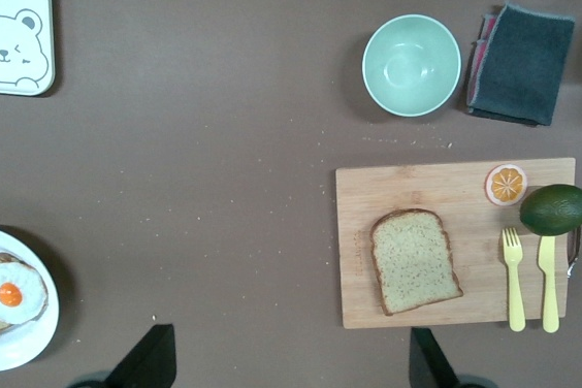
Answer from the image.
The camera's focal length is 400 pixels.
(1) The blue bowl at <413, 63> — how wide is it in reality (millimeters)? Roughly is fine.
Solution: Approximately 119 mm.
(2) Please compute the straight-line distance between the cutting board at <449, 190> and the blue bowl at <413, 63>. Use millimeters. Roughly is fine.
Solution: Approximately 178 mm.
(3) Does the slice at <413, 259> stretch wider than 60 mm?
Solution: Yep.
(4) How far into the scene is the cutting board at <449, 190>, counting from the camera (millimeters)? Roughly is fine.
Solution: Approximately 552 mm.
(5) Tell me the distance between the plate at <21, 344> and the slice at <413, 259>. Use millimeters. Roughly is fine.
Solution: Approximately 590 mm.
